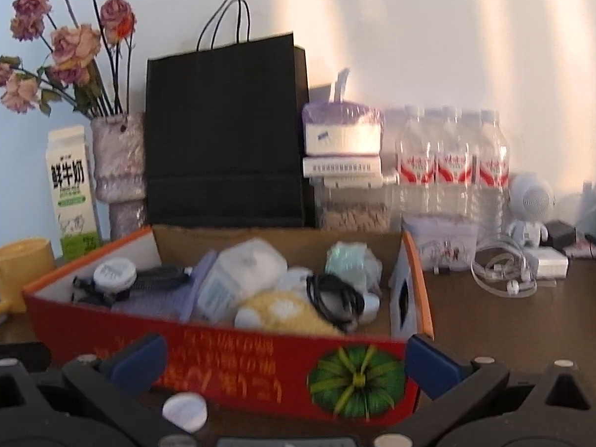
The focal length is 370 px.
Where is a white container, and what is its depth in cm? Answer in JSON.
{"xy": [245, 269], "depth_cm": 28.4}
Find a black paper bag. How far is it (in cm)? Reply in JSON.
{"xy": [224, 111], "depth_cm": 50.0}
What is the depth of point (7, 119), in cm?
72.2
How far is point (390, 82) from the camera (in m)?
0.536
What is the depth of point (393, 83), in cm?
53.5
